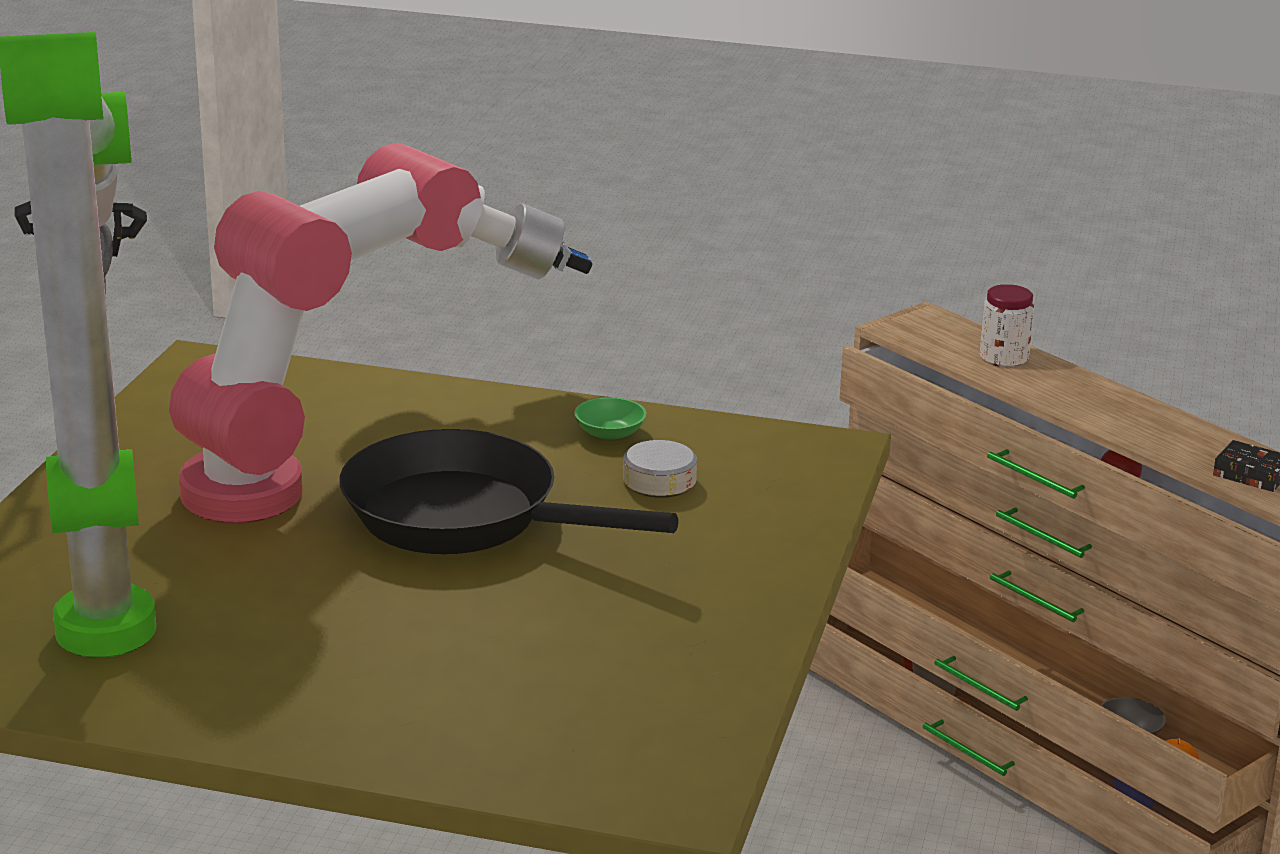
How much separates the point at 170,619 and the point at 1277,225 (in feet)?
13.447

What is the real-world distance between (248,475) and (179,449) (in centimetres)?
18.9

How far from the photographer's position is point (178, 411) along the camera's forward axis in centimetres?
259.9

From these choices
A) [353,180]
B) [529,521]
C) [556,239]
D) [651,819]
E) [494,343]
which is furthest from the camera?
[353,180]

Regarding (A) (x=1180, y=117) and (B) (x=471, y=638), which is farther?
(A) (x=1180, y=117)

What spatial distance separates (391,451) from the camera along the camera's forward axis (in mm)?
2689

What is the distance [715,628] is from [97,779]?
1.571 m

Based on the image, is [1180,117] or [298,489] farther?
[1180,117]

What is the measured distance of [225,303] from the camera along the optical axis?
17.089 ft

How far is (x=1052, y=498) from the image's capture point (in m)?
3.526

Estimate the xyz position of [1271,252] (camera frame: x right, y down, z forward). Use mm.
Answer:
(1543, -426, 5704)

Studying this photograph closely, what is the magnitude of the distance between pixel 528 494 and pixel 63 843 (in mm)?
1241

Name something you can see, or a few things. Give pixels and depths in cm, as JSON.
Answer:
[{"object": "can", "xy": [659, 468], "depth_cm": 265.9}, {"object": "pan", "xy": [465, 492], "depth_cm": 266.4}]

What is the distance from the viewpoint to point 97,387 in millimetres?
2218

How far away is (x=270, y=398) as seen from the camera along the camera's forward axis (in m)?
2.561

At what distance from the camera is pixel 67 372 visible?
2200mm

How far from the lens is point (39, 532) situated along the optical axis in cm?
257.0

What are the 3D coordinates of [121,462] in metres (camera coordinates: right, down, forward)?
(-0.509, 0.035, 2.290)
